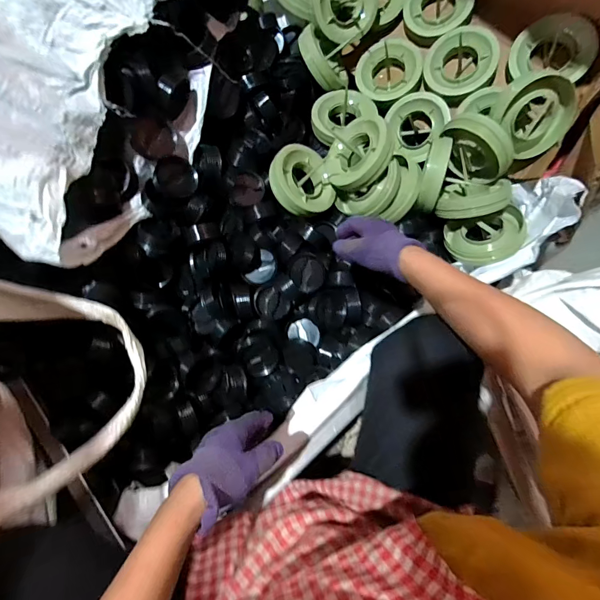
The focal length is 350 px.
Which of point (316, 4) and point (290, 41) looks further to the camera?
point (290, 41)

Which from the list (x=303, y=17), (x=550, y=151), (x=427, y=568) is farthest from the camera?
(x=303, y=17)

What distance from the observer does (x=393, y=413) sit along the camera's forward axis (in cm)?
43.1

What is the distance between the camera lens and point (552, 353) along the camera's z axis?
311mm

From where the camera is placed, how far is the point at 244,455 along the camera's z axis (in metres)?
0.36

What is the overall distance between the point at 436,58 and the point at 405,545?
0.81m

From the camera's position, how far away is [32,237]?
1.446 ft

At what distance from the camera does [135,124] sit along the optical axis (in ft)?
1.84

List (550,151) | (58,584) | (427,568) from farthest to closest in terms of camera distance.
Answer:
(550,151) > (58,584) > (427,568)

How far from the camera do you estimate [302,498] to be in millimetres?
491

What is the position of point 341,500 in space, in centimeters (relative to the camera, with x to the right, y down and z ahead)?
(5.0, 24.1, 42.7)

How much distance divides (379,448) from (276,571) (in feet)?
0.56

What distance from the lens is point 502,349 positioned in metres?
0.34

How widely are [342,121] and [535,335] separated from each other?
1.961 ft

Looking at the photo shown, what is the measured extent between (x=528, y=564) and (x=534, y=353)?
17.9cm

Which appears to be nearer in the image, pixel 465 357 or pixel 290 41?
pixel 465 357

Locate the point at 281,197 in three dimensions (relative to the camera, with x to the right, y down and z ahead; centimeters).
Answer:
(-3.4, -18.5, 64.2)

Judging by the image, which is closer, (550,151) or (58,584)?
(58,584)

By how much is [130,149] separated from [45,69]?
0.14 m

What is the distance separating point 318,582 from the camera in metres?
0.28

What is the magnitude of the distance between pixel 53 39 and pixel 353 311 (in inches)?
22.45

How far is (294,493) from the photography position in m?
0.49

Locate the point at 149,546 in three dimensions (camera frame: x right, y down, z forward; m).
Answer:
(-0.124, 0.204, 0.293)
